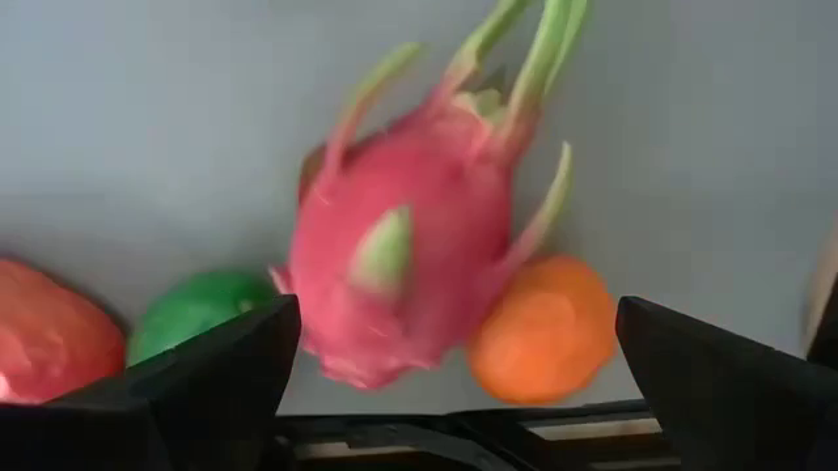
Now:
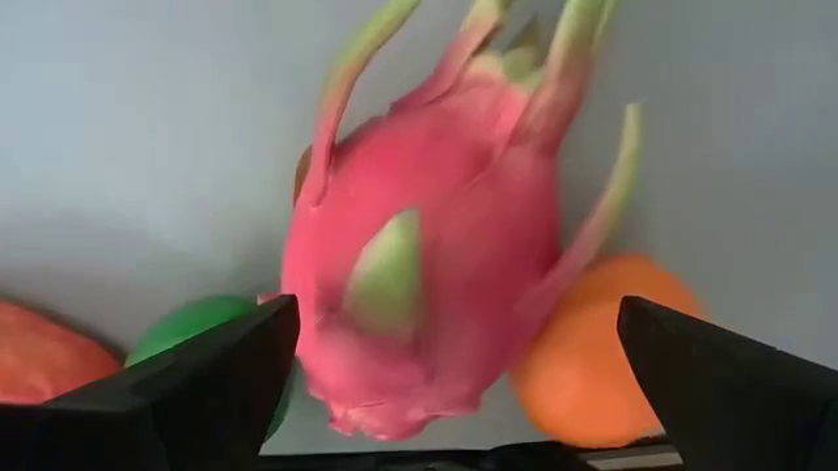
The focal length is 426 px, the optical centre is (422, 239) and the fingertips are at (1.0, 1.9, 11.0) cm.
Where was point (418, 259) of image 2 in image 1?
[407, 244]
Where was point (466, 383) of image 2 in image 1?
[433, 341]
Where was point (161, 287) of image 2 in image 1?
[169, 261]
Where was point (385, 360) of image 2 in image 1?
[373, 320]
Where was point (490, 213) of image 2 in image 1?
[459, 214]
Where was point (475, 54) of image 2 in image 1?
[456, 91]
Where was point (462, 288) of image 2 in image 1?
[438, 268]
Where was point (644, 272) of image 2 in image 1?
[574, 270]
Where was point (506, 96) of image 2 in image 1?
[476, 126]
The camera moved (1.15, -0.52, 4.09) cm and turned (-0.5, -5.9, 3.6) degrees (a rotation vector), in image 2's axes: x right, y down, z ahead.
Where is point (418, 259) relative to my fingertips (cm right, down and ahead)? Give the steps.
Same point in image 1: (407, 244)
Lens distortion: small
With the camera's turn undone = (407, 244) rotated by (0.5, 5.9, -3.6) degrees = (451, 240)
Parallax in x = 451 − 418 = 33 px
Pixels from centre = 451 − 422 = 29 px
Depth = (focal length × move right − pixels from centre × move ahead) / parallax = (426 × 1.15 − 29 × 4.09) / 33 = (489.9 − 118.61) / 33 = 371.29 / 33 = 11.3 cm
Right of the camera = (x − centre x) × depth / focal length = (418 − 422) × 11.3 / 426 = -0.1 cm
Down from the camera = (y − centre y) × depth / focal length = (259 − 239) × 11.3 / 426 = 0.5 cm
Offset = (right, down, depth) − fingertips = (-0.1, 0.5, 11.3) − (1.0, 1.9, 11.0) = (-1.1, -1.4, 0.3) cm
Between the fingers? maybe
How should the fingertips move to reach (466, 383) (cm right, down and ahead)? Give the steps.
Same point in image 1: (433, 341)
Lens distortion: small
With the camera's turn undone = (433, 341) rotated by (0.5, 5.9, -3.6) degrees = (483, 336)
Parallax in y = 336 − 383 = -47 px
Pixels from centre = 336 − 239 = 97 px
Depth = (focal length × move down − pixels from centre × move ahead) / parallax = (426 × (-0.52) − 97 × 4.09) / (-47) = (-221.52 − 396.73) / (-47) = -618.25 / (-47) = 13.2 cm
Right of the camera = (x − centre x) × depth / focal length = (466 − 422) × 13.2 / 426 = 1.4 cm
Down from the camera = (y − centre y) × depth / focal length = (383 − 239) × 13.2 / 426 = 4.5 cm
Offset = (right, down, depth) − fingertips = (1.4, 4.5, 13.2) − (1.0, 1.9, 11.0) = (0.4, 2.6, 2.2) cm
Between the fingers? no
